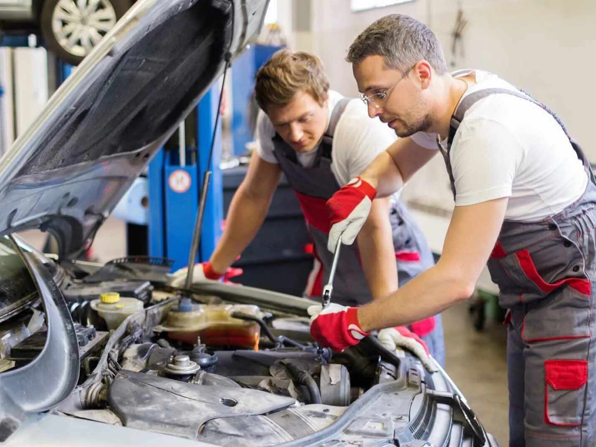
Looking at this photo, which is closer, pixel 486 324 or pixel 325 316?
pixel 325 316

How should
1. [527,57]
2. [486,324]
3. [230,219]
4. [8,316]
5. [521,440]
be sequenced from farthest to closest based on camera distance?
[486,324], [527,57], [230,219], [521,440], [8,316]

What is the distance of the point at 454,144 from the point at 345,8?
472 cm

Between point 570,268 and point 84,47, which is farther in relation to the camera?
point 84,47

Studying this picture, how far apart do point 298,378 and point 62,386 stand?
0.61 m

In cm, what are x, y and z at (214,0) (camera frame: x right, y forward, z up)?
(-22, 185, 58)

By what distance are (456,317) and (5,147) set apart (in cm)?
494

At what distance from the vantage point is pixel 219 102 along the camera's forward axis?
2277 mm

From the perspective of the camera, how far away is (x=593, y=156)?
11.8 ft

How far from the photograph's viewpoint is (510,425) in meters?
2.18

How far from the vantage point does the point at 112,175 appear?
2.35 metres

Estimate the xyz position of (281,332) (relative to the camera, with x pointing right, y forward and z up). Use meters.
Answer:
(-0.05, 2.29, -0.35)

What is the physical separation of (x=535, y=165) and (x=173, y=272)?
2.46 meters

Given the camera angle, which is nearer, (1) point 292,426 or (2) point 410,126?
(1) point 292,426

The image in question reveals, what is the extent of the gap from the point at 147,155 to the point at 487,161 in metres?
1.25

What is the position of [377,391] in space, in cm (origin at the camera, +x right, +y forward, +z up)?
(19, 173, -41)

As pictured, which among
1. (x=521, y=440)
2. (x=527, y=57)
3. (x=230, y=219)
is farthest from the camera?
(x=527, y=57)

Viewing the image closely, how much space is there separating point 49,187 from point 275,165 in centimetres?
110

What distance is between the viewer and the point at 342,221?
211 centimetres

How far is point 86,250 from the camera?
2729 millimetres

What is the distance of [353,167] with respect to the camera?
2.42 meters

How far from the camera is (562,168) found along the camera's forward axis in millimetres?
1833

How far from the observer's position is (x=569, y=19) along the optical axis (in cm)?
361
